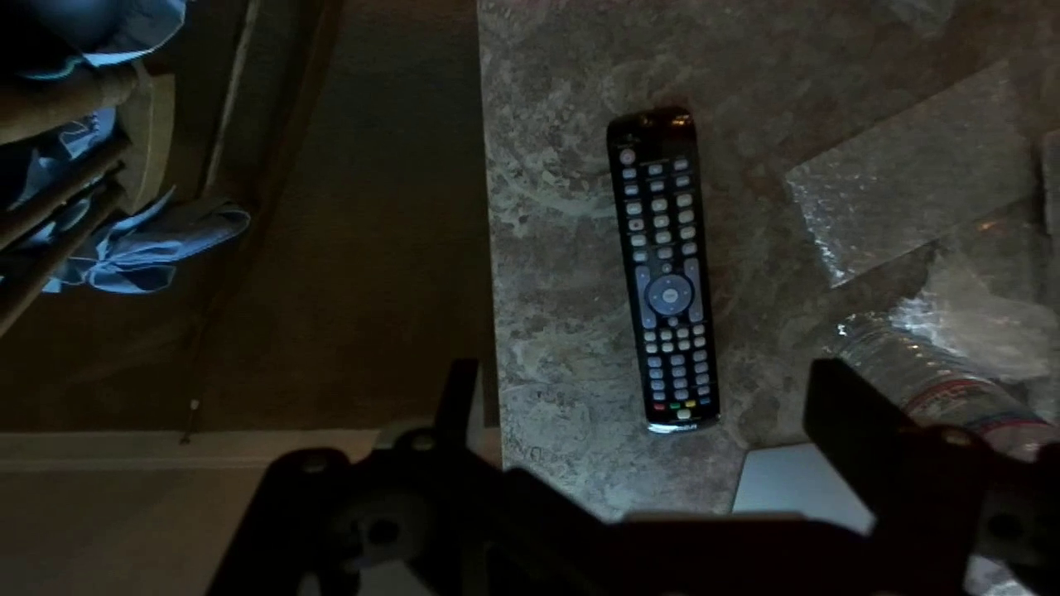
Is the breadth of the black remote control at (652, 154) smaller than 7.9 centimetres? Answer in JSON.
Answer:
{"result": true}
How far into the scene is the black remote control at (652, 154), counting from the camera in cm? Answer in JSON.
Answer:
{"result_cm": 32}
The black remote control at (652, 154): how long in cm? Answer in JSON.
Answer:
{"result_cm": 20}
